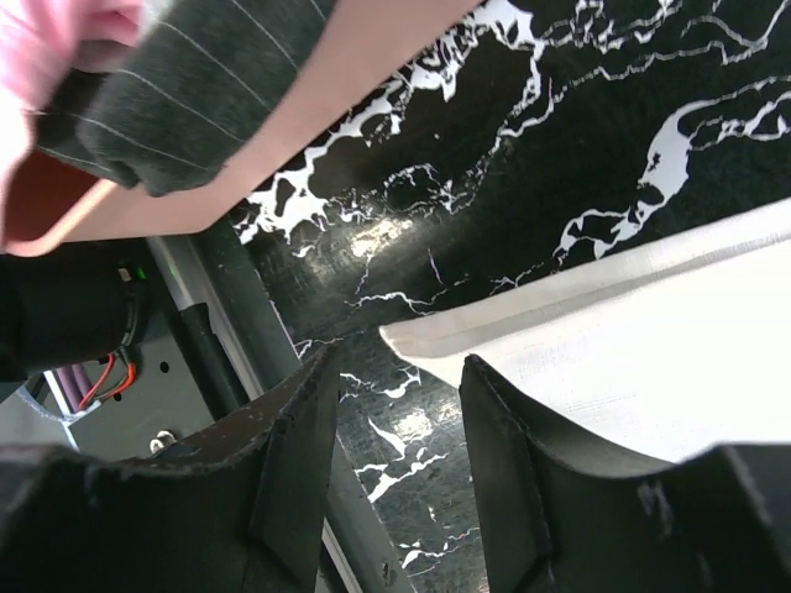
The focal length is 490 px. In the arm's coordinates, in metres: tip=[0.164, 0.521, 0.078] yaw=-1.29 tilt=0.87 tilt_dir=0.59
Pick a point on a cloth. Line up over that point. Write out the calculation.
Cloth: pixel (161, 124)
Going straight down, the gripper lands at: (444, 339)
Gap right in the picture: about -0.030 m
Gap up in the picture: about 0.061 m
Picture right, in the arm's axes = (cos(yaw), sin(yaw)) = (cos(-1.29), sin(-1.29)) = (0.277, -0.961)
Picture up, in the arm's axes = (-sin(yaw), cos(yaw)) = (0.961, 0.277)
Move = gap right * picture right + gap up * picture up = -0.030 * (0.277, -0.961) + 0.061 * (0.961, 0.277) = (0.050, 0.046) m
New position = tip + move = (0.164, 0.521) + (0.050, 0.046) = (0.214, 0.567) m
Distance to move = sqrt(0.050^2 + 0.046^2) = 0.068 m
Already lined up (within 0.02 m)? 0.068 >= 0.02, so no
